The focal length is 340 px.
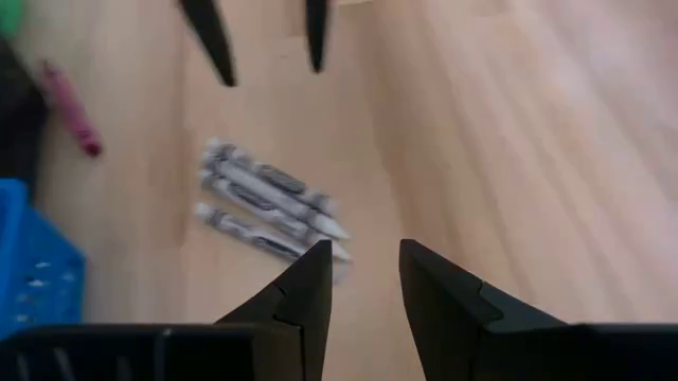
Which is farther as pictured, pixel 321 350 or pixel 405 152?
pixel 405 152

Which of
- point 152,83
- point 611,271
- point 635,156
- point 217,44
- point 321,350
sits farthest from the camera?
point 152,83

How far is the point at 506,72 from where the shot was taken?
22.0cm

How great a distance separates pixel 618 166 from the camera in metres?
0.19

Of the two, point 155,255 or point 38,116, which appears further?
point 38,116

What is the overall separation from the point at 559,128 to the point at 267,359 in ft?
0.73

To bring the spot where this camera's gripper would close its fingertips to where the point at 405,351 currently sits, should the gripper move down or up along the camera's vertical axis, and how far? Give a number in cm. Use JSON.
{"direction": "down", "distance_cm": 5.2}

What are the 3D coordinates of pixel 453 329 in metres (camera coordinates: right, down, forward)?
(0.023, 0.028, 0.069)

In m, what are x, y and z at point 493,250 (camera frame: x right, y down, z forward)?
(0.077, 0.029, 0.170)

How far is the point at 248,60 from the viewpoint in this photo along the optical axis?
229 mm

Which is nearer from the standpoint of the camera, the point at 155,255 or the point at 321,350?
the point at 321,350

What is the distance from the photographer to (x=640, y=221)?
17.6cm

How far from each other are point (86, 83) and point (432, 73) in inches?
8.93

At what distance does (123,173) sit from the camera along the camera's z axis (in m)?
0.19

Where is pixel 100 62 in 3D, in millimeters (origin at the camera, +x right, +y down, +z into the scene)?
(-162, -88, 231)

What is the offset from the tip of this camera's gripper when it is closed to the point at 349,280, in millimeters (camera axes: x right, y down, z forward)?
(-5, 24, 56)

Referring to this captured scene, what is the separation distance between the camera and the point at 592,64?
222 mm

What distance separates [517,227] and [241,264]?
0.14 m

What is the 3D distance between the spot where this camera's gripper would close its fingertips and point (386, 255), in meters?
0.06

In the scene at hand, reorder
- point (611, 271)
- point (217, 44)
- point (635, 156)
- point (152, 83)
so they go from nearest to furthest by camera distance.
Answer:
1. point (217, 44)
2. point (611, 271)
3. point (635, 156)
4. point (152, 83)

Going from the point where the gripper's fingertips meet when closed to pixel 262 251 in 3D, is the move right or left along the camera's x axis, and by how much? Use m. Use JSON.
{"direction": "left", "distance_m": 0.049}

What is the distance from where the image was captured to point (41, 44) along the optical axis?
23.9 cm

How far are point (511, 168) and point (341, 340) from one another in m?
0.13

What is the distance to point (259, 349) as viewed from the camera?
35 millimetres

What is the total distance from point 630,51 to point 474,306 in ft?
0.86

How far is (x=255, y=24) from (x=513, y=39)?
0.18m

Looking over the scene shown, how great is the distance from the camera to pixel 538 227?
17.5 centimetres
